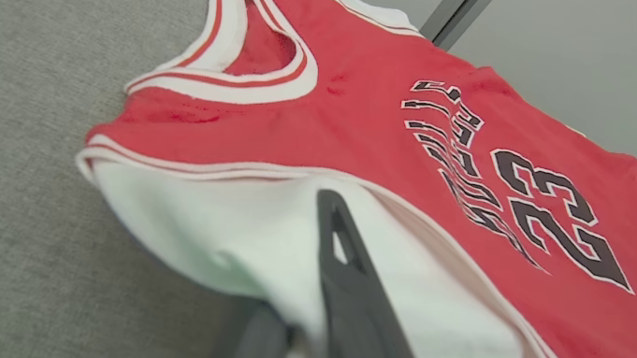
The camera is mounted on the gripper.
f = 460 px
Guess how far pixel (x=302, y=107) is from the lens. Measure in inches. 9.1 in
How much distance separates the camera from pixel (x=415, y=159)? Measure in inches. 9.9 in
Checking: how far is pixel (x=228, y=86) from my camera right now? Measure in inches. 8.4 in
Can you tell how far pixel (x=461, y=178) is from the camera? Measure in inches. 10.5 in
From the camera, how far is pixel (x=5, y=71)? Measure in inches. 7.1 in
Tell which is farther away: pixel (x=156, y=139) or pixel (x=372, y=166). Pixel (x=372, y=166)
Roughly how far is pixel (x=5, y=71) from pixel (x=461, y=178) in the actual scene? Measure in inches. 9.1 in
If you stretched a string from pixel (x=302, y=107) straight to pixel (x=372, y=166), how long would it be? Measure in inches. 1.9 in
